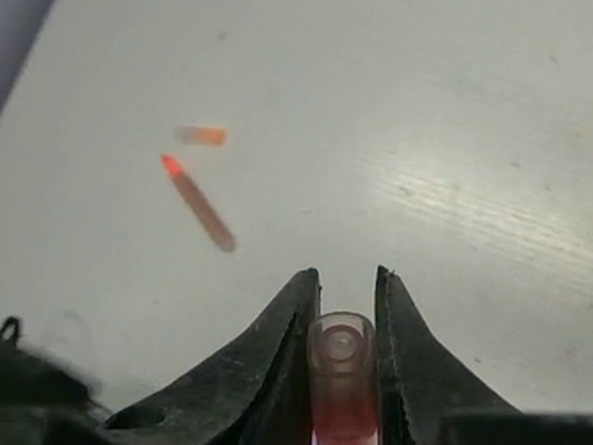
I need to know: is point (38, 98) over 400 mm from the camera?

Yes.

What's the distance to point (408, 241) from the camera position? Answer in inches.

18.4 in.

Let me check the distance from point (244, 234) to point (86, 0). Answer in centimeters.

31.1 cm.

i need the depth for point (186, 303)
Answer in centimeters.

54.8 cm.

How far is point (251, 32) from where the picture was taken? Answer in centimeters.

57.4 cm.

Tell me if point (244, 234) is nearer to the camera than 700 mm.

Yes.

